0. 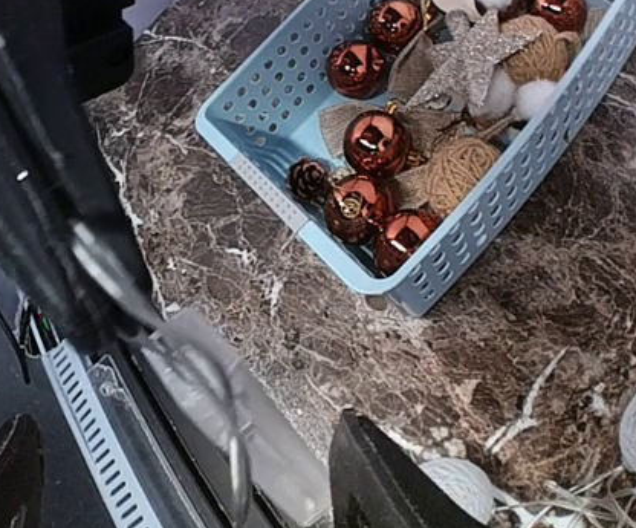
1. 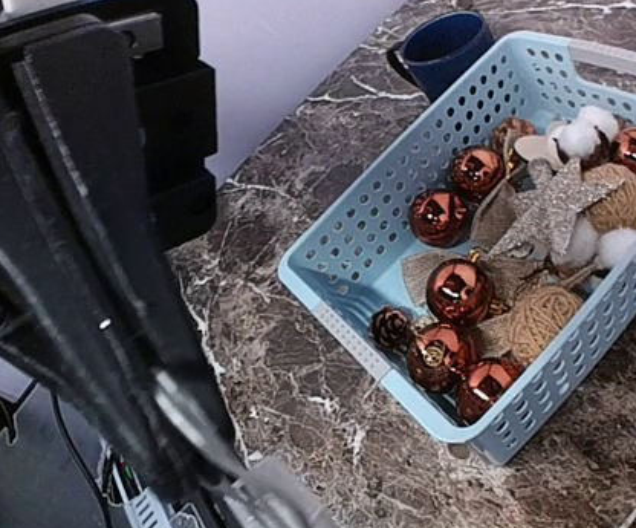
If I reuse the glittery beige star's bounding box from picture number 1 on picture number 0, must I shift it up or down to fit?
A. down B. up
B
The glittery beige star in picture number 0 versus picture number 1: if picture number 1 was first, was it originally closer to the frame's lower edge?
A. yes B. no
A
